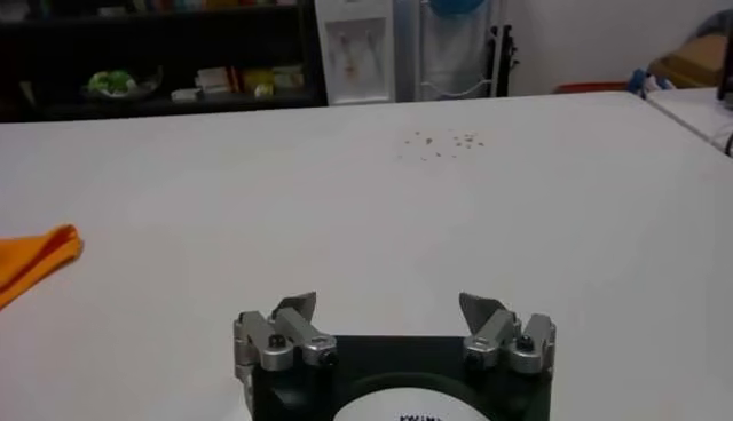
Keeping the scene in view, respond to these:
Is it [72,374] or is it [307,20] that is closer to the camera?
[72,374]

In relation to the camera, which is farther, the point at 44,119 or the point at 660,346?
the point at 44,119

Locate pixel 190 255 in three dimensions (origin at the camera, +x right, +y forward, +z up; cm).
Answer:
(-17.3, 35.8, -4.2)

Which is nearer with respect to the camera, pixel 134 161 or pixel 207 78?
pixel 134 161

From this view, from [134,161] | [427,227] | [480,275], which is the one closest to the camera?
[480,275]

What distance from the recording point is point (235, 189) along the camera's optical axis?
451 mm

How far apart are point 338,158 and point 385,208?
133 millimetres

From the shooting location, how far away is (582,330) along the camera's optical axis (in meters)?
0.261

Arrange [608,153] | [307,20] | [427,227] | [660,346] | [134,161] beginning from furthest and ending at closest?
[307,20] > [134,161] > [608,153] > [427,227] > [660,346]

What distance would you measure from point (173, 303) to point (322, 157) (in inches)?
10.33

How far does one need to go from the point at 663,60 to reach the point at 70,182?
2303 mm

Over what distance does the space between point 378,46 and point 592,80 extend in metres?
1.161

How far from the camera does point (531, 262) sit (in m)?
0.316

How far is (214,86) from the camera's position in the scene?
184.5cm

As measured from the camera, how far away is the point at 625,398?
22.2cm

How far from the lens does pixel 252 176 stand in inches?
18.57

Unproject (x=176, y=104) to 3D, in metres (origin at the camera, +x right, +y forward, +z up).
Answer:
(-0.914, 1.757, 0.506)

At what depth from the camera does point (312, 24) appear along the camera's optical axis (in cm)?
168.9

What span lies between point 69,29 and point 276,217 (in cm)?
219.3

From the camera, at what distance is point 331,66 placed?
155.4 cm

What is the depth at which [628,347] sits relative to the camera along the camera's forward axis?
0.814ft

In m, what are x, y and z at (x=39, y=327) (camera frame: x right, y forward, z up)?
(-0.267, 0.300, -0.093)

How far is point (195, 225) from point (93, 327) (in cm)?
13.2
